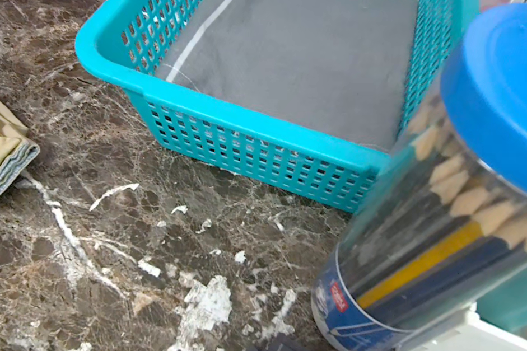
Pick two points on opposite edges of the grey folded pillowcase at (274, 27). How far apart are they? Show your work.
Actual size ~ 20.8 cm
Edge pixels: (200, 1), (407, 75)
Size in pixels = sqrt((407 - 200)**2 + (75 - 1)**2) = 220 px
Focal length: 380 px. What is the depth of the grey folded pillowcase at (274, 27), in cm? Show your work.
Depth = focal length * actual size / size in pixels = 380 * 20.8 / 220 = 35.9 cm
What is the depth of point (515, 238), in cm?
11.7
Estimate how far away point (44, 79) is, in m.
0.37
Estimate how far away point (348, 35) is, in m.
0.39
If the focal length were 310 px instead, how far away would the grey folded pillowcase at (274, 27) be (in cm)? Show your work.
Depth = focal length * actual size / size in pixels = 310 * 20.8 / 220 = 29.3 cm
